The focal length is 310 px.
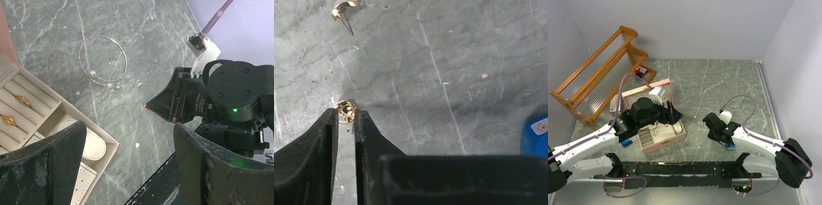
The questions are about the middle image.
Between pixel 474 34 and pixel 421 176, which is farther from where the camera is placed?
pixel 474 34

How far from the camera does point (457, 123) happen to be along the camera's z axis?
163 mm

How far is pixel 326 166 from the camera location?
11.0 centimetres

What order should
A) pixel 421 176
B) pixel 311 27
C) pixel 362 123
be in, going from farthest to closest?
pixel 311 27
pixel 362 123
pixel 421 176

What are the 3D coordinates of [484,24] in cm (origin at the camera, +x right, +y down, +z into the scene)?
(3.2, -3.5, 14.2)

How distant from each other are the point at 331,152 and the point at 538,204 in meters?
0.106

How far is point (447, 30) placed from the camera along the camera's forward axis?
0.470 feet

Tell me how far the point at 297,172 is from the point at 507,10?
0.368 ft

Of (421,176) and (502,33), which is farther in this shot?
(502,33)

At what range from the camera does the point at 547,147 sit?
147mm

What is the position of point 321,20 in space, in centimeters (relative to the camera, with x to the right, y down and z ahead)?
(-4.3, -4.0, 14.2)

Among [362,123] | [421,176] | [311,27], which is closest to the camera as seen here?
[421,176]

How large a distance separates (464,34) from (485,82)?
2.6 centimetres

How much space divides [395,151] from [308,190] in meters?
0.031

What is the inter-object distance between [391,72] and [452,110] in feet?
0.119

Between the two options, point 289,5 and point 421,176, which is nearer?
point 421,176

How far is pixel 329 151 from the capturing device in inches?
4.77

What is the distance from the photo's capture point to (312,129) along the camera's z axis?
0.376ft

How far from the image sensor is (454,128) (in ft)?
0.538

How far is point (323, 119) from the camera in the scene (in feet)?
0.422

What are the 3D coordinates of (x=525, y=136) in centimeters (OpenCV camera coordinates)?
(5.4, 1.6, 16.0)

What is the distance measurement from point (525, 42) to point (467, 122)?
0.047 m

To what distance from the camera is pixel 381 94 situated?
6.20 inches
